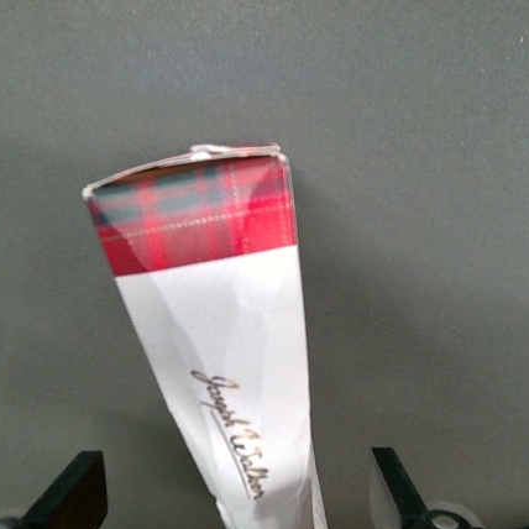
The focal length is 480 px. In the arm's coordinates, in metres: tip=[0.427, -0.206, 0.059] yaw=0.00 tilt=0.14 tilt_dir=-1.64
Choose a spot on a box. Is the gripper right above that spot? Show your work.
Box: at (218, 359)
Where the gripper would land: (233, 456)
Offset right in the picture: about 0.003 m
Offset up in the picture: about 0.060 m
Picture right, in the arm's axes = (cos(yaw), sin(yaw)) = (cos(0.00), sin(0.00)) = (1.000, 0.000)
Picture up, in the arm's axes = (-sin(yaw), cos(yaw)) = (0.000, 1.000)
Move = offset right * picture right + offset up * picture up = 0.003 * (1.000, 0.000) + 0.060 * (0.000, 1.000) = (0.003, 0.060) m
Target = tip + move = (0.427, -0.206) + (0.003, 0.060) = (0.430, -0.146) m
Length of the move = sqrt(0.003^2 + 0.060^2) = 0.060 m
Lined up (within 0.02 m)? 0.060 >= 0.02, so no
